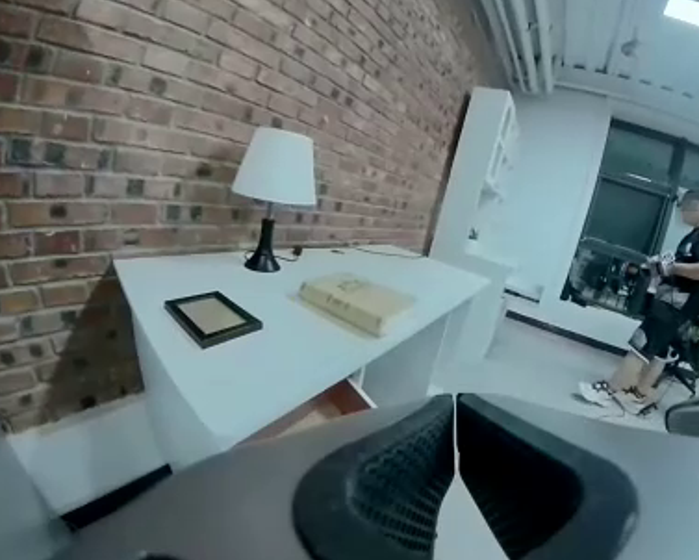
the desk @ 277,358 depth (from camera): 44 cm.
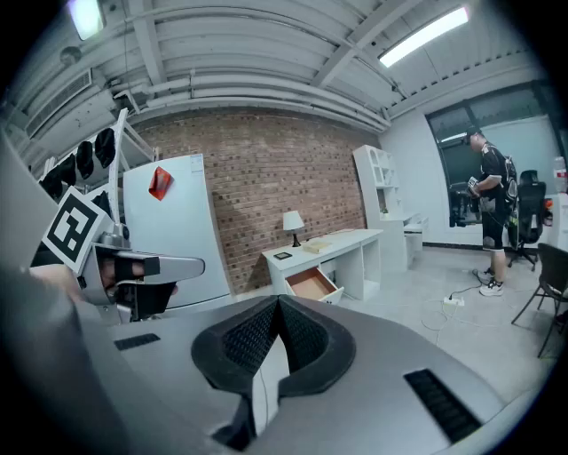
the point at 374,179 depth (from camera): 169 cm.
